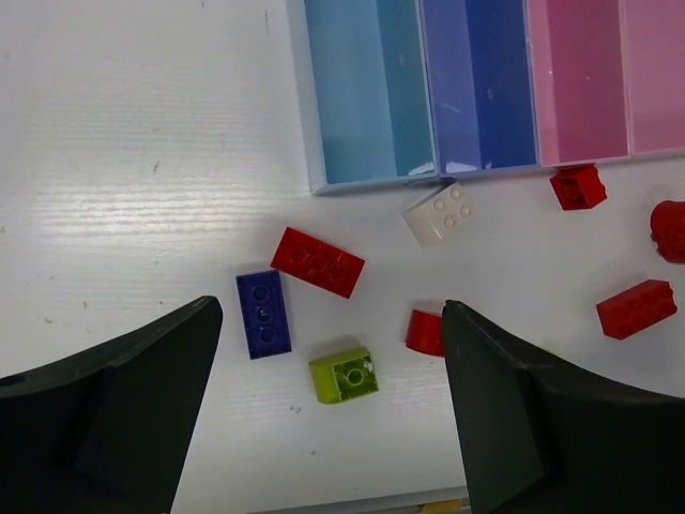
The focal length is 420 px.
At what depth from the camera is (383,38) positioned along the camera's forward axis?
1.039 feet

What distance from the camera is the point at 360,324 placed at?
0.338m

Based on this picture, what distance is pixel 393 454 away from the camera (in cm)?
35.3

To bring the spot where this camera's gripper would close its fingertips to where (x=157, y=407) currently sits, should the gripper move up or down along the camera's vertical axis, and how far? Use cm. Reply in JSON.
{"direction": "down", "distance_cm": 1.9}

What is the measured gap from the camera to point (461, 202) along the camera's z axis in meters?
0.328

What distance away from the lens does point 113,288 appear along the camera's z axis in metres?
0.299

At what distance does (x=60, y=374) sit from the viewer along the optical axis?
0.265 feet

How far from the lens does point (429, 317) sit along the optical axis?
0.332 meters

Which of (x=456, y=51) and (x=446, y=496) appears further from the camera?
(x=446, y=496)

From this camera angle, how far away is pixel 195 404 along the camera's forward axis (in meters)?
0.129

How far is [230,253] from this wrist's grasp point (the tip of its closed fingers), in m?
0.183

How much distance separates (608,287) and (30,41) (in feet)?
1.625

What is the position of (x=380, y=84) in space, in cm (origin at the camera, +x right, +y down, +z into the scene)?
(2.9, -13.7, 32.4)

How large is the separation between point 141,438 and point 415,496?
33.0cm

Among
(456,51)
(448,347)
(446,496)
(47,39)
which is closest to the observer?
(448,347)

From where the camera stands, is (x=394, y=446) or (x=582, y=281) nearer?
(x=394, y=446)

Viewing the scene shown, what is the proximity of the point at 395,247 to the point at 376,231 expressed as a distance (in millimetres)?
21

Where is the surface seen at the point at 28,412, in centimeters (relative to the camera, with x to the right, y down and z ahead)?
(-4.7, 2.3, 6.2)

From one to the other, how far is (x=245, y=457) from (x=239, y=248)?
0.537 feet

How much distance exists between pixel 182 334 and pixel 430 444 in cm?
30.3

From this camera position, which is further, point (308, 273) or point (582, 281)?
point (582, 281)

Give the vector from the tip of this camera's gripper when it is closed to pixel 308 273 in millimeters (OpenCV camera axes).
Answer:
(-18, -7, 157)

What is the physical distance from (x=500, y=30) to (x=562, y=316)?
9.59 inches

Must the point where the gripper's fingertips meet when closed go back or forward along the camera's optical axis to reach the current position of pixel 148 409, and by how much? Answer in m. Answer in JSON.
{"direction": "back", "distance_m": 0.052}

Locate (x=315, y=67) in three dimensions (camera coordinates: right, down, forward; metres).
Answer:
(-0.020, -0.144, 0.313)

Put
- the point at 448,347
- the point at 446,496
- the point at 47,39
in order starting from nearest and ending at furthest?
the point at 448,347
the point at 47,39
the point at 446,496

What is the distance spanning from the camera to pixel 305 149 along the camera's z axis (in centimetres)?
31.8
